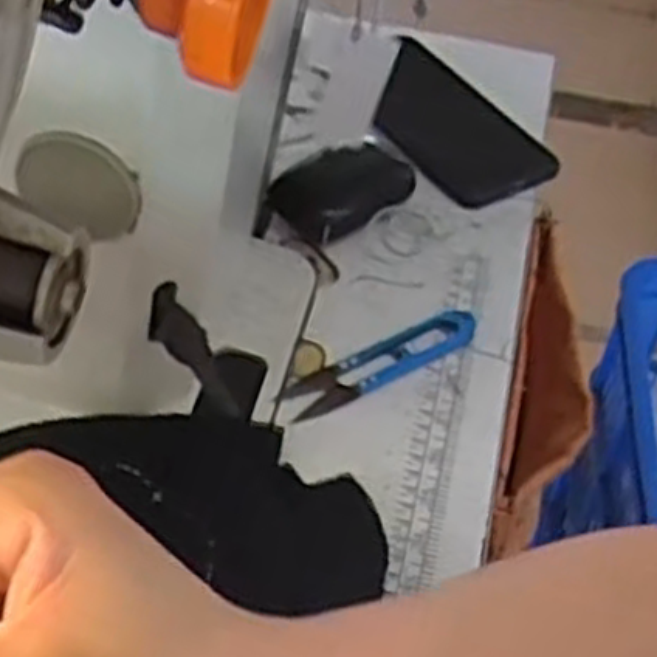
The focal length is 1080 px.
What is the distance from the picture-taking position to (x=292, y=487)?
1.653ft

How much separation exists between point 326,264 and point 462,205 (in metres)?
0.109

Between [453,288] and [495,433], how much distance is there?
0.116 m

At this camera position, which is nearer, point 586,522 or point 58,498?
point 58,498

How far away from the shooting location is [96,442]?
485 millimetres

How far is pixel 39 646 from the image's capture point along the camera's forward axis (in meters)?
0.228

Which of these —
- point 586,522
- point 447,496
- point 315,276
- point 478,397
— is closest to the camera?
point 447,496

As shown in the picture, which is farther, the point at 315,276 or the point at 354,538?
the point at 315,276

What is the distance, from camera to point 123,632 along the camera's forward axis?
23.6 centimetres

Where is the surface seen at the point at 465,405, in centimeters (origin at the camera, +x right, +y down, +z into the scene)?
(7.1, 4.1, 56.1)

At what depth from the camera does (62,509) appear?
242mm

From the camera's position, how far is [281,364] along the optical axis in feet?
1.890

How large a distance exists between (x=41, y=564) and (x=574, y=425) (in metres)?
0.454

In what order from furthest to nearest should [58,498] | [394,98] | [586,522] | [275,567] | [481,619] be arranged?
[586,522]
[394,98]
[275,567]
[481,619]
[58,498]

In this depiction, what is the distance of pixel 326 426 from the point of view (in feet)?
1.760

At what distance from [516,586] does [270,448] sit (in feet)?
0.645

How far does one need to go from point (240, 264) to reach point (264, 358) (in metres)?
0.064

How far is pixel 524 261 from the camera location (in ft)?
2.145

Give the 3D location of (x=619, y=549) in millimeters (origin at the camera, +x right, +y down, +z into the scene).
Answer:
(110, 84, 401)

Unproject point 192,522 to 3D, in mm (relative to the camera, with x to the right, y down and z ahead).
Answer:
(-59, 84, 458)

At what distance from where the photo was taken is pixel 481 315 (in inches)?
24.19

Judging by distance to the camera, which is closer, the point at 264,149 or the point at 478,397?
the point at 478,397
